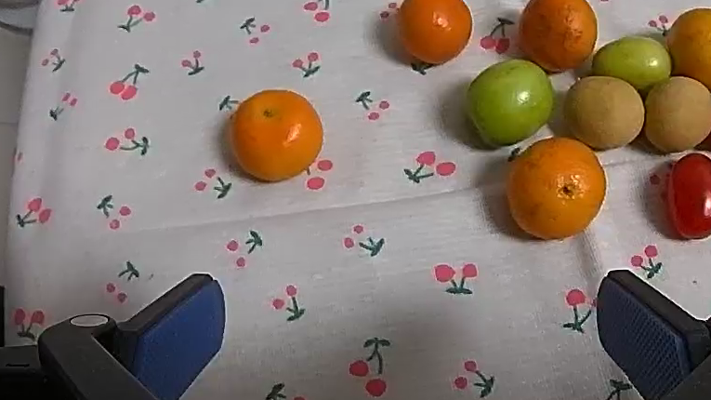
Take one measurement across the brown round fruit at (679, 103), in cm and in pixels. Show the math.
Real size ≈ 2.7 cm
Opposite edges: (679, 77), (679, 151)
Apparent size = 151 − 77 = 74 px
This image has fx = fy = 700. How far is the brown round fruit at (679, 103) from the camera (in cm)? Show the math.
Distance = focal length × real size / apparent size = 700 × 2.7 / 74 = 25.5 cm
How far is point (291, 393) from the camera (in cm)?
20.5
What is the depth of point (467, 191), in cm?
24.5
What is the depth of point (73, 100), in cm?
26.7
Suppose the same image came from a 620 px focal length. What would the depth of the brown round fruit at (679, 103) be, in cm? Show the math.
Distance = focal length × real size / apparent size = 620 × 2.7 / 74 = 22.6 cm
